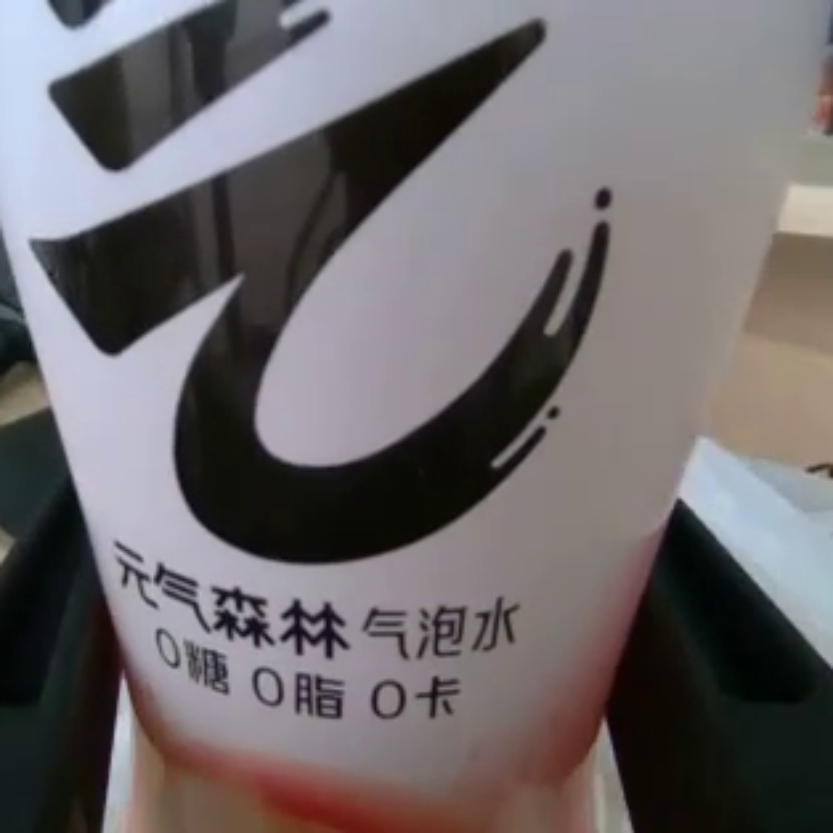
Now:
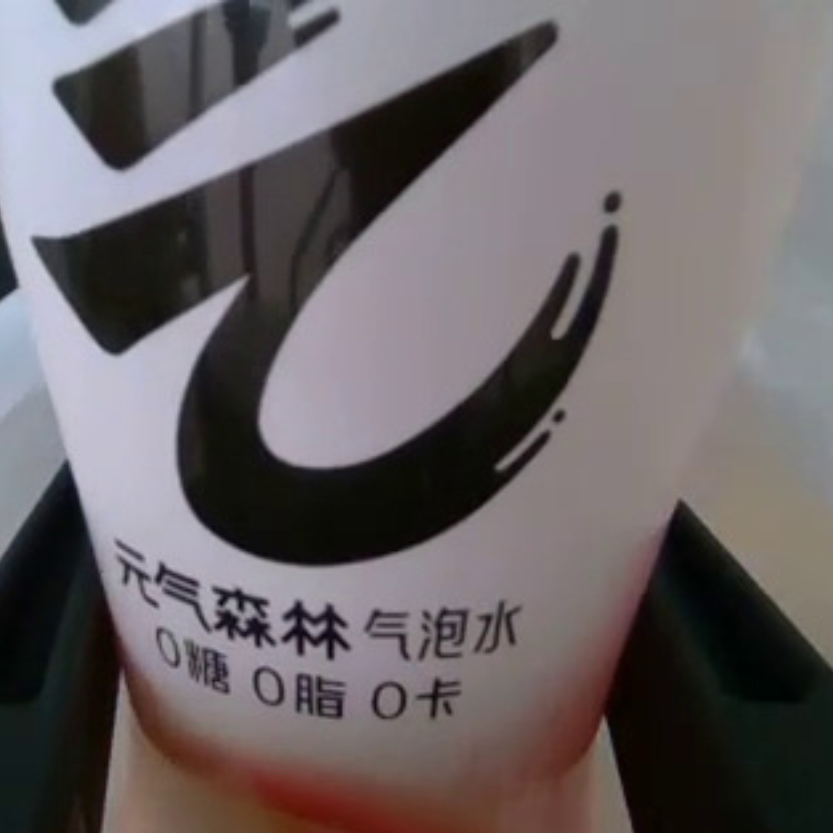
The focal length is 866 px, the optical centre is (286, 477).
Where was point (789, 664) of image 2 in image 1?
on the gripper
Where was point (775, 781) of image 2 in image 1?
on the gripper
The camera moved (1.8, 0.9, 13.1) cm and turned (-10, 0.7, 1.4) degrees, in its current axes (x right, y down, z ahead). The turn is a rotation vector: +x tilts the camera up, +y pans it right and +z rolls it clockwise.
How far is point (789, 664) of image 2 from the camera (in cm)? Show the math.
In image 1: it moves with the camera, so can't triangulate
Depth ≈ 8.1 cm
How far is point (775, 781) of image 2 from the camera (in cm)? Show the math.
In image 1: it moves with the camera, so can't triangulate
Depth ≈ 6.9 cm
